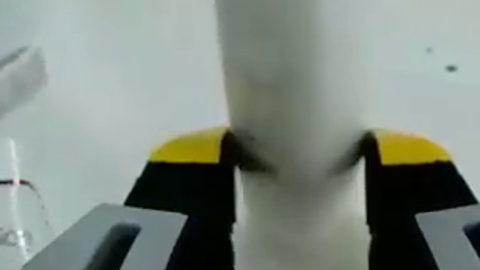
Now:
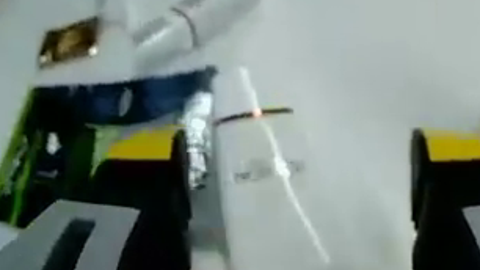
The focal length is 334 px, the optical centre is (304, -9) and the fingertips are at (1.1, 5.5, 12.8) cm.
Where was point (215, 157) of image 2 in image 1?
out of view
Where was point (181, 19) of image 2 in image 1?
out of view
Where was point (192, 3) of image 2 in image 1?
out of view
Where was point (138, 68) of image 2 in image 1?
out of view
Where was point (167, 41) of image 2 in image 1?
out of view
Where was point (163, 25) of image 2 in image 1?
out of view
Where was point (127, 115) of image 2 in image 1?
out of view
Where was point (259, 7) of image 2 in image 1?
[48, 85]
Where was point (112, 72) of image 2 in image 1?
out of view
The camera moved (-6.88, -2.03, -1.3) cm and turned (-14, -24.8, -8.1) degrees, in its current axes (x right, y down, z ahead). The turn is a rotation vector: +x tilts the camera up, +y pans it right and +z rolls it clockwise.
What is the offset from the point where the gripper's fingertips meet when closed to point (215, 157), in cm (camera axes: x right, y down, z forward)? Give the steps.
Same point in image 1: out of view, so can't triangulate
Estimated depth ≈ 15.6 cm
Right of the camera ≈ -4.6 cm
Down from the camera ≈ 8.7 cm
From the fingertips = (right, down, depth) - fingertips = (-4.6, 8.7, 15.6) - (1.1, 5.5, 12.8) = (-5.7, 3.2, 2.8) cm
Would closing now pinch that exact spot? no
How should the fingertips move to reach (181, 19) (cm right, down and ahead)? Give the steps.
Same point in image 1: out of view, so can't triangulate
Estimated depth ≈ 23.2 cm
Right of the camera ≈ -9.0 cm
Down from the camera ≈ 2.0 cm
From the fingertips = (right, down, depth) - fingertips = (-9.0, 2.0, 23.2) - (1.1, 5.5, 12.8) = (-10.1, -3.5, 10.4) cm
Would closing now pinch that exact spot? no
